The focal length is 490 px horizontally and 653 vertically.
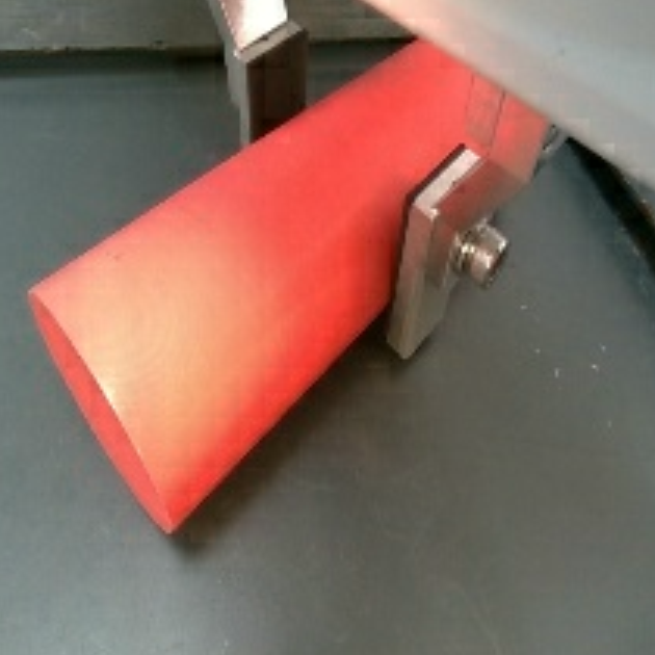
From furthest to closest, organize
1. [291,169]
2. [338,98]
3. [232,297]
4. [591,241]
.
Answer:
1. [591,241]
2. [338,98]
3. [291,169]
4. [232,297]

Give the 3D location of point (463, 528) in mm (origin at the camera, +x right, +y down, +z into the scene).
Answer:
(32, 36, 117)

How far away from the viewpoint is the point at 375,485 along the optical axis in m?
0.120

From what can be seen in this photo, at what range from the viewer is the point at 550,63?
0.063m

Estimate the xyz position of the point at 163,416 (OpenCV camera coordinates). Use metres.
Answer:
(-0.032, 0.013, 0.092)

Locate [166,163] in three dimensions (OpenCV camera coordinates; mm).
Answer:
(-56, -43, 169)

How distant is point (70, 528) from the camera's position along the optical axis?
10.4 cm

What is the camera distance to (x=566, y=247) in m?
0.174

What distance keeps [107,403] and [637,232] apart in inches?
7.15

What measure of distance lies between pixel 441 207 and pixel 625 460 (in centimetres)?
7.6

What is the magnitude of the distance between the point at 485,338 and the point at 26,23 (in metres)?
0.185

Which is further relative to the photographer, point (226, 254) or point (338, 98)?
point (338, 98)

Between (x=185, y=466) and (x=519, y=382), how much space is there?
0.095 metres

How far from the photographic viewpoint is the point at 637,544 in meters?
0.121

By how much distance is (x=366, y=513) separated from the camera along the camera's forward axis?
11.6 centimetres

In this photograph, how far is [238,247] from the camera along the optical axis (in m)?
0.107

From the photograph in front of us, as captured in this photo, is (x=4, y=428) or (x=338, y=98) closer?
(x=4, y=428)

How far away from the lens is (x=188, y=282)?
0.100m

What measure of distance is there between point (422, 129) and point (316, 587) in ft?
0.319

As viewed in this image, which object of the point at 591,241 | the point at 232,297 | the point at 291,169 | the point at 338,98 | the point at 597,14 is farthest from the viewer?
the point at 591,241

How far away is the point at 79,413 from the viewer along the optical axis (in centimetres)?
11.8

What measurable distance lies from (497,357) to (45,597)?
0.406 feet

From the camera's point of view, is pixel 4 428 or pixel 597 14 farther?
pixel 4 428
